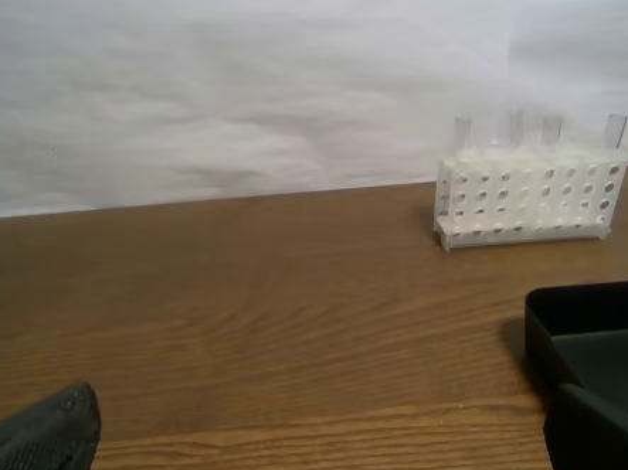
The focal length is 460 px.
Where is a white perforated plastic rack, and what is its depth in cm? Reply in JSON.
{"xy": [522, 193], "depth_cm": 44.9}
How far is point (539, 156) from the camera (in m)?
0.46
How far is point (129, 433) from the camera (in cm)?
30.6
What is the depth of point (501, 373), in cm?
33.5
